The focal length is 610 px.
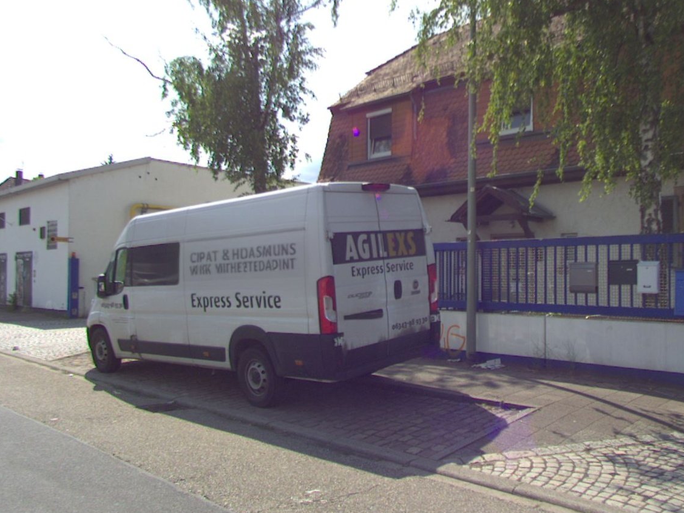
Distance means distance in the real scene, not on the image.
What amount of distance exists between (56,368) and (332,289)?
277 inches

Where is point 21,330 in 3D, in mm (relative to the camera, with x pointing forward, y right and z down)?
(18679, -9335, 2122)

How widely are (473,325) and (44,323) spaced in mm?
17162

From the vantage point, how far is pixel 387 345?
7.04 m

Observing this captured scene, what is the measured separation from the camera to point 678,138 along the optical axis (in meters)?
8.59

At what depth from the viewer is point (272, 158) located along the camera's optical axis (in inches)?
580

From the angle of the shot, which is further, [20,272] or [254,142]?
[20,272]

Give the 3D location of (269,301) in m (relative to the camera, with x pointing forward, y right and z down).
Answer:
(6.87, -0.80, 0.49)

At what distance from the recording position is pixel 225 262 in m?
7.54

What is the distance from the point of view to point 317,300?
642cm

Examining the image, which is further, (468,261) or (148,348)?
(468,261)

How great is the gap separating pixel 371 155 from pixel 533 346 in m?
10.0

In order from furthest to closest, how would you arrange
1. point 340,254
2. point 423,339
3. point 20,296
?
1. point 20,296
2. point 423,339
3. point 340,254

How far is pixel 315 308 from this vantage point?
254 inches

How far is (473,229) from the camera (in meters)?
9.17

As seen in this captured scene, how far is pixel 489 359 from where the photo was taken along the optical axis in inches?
359

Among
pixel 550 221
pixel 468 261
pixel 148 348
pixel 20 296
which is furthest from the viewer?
pixel 20 296

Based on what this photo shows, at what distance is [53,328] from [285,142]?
965 centimetres

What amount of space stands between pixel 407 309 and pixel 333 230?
1499 mm

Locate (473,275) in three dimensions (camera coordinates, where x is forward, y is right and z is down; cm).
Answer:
(914, 203, 28)

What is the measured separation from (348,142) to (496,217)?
19.5 ft

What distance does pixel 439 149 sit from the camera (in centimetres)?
1560
